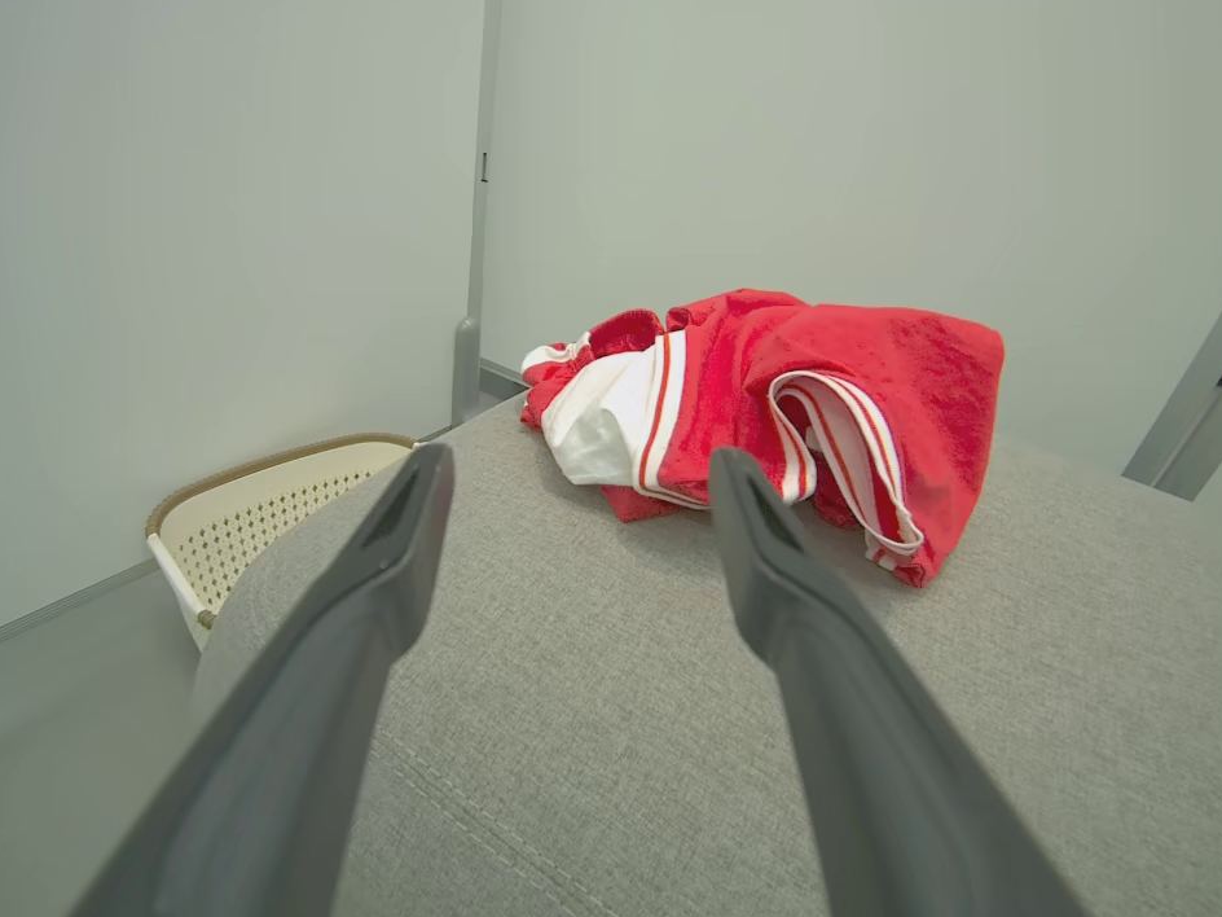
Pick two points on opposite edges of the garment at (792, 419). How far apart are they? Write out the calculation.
Actual size ≈ 27.6 cm
Endpoints: (526, 359), (987, 463)
Apparent size = √((987 − 526)² + (463 − 359)²) = 473 px
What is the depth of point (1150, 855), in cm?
20.5
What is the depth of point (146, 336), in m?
0.55
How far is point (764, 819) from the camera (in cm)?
21.5
